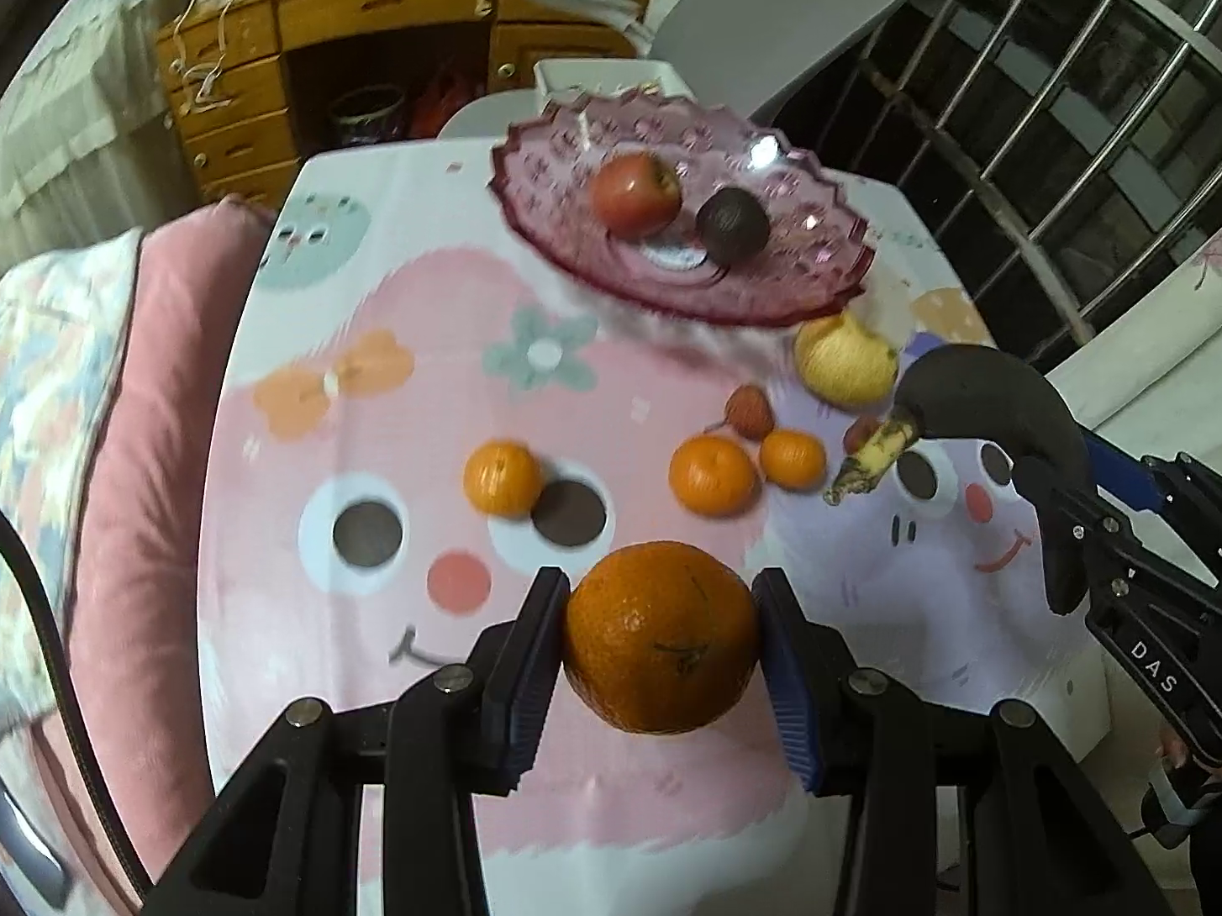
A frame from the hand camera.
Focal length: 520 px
Width of the tangerine @ (504, 479) greater than 2 cm? (yes/no) yes
How far off is the dark avocado @ (733, 221) from whoever took this picture? Reply in plain English. The camera is separated from the dark avocado @ (733, 221) by 33.8 cm.
what is distance of the tangerine @ (504, 479) to the camera
Reply in plain English. From the lens, the tangerine @ (504, 479) is about 24.2 cm away.
Find the real distance, not the image one, between the orange @ (658, 623) and the dark avocado @ (733, 221). Reply in plain English. A straight line from the orange @ (658, 623) to the dark avocado @ (733, 221) would be 31.9 cm long.
